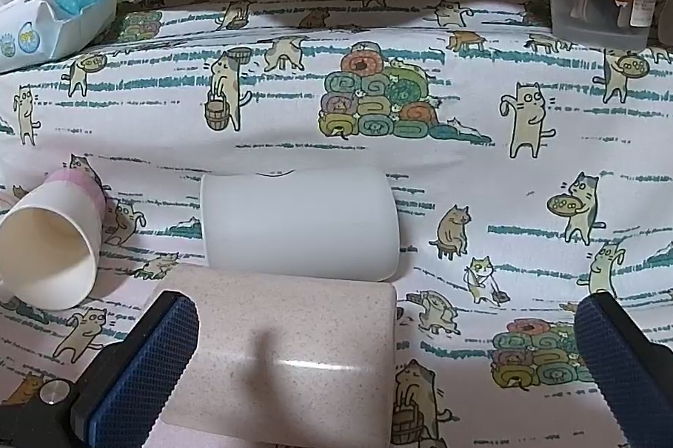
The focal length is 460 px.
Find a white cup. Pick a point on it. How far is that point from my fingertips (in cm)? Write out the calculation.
Where the fingertips would meet: at (391, 288), depth ≈ 12.9 cm
White cup: at (332, 223), depth ≈ 24.9 cm
Ahead = object depth - fingertip depth = 24.9 - 12.9 = 12.0 cm
Right of the fingertips ≈ -3.2 cm
Down from the fingertips ≈ -0.3 cm
Distance = sqrt(ahead^2 + right^2 + down^2) = sqrt(12.0^2 + (-3.2)^2 + (-0.3)^2) = 12.4 cm
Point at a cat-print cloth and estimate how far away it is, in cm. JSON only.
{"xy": [549, 173], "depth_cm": 30.5}
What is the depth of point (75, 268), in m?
0.280
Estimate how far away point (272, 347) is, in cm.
15.1
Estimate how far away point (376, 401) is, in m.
0.150
